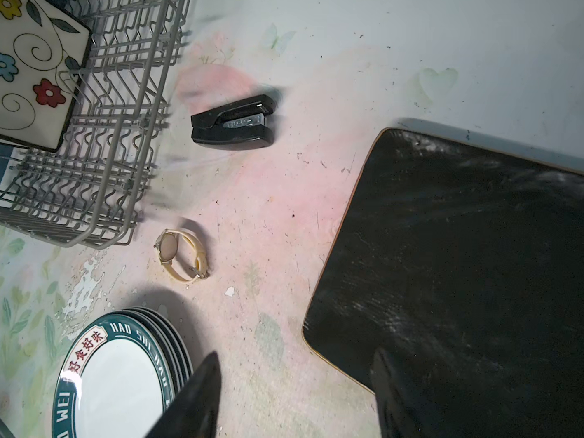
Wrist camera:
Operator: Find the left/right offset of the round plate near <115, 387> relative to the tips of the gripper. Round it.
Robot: Around 20 cm left.
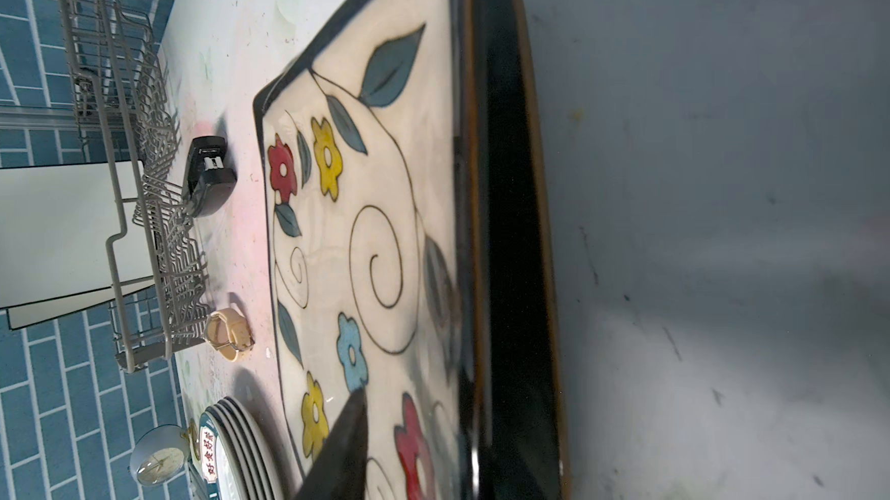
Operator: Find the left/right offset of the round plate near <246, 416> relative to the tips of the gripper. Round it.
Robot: Around 16 cm left.
